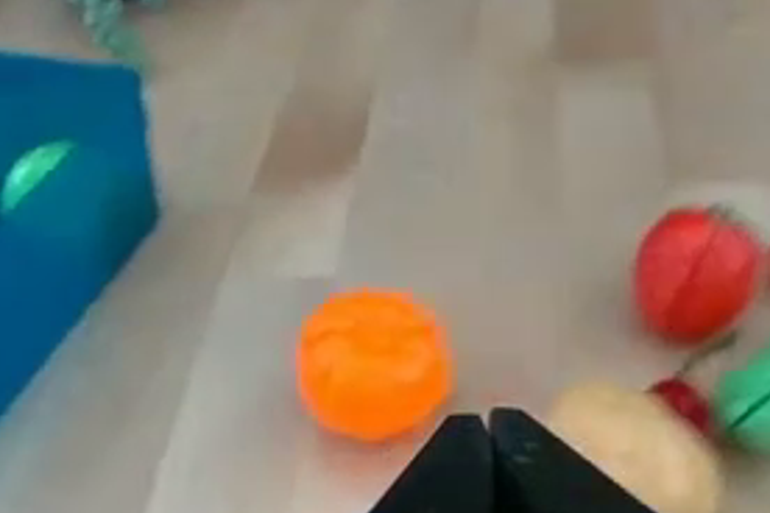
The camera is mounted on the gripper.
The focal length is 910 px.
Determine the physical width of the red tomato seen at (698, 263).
about 4.1 cm

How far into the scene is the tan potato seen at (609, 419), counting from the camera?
about 26.3 cm

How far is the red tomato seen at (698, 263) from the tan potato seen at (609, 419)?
about 7.6 cm

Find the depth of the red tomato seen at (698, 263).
about 30.7 cm

